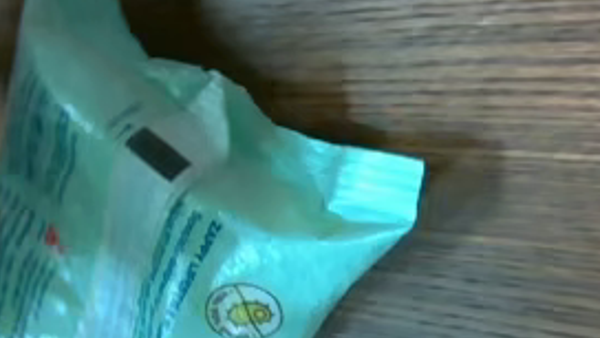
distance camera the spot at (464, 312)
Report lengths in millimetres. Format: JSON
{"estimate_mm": 125}
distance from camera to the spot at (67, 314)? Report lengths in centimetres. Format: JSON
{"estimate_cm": 13.1}
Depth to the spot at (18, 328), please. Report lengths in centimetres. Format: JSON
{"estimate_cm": 14.0}
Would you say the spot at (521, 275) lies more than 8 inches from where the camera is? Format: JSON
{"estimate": false}
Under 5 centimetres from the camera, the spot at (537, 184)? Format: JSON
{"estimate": false}
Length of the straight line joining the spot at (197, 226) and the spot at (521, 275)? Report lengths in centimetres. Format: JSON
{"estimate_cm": 5.3}
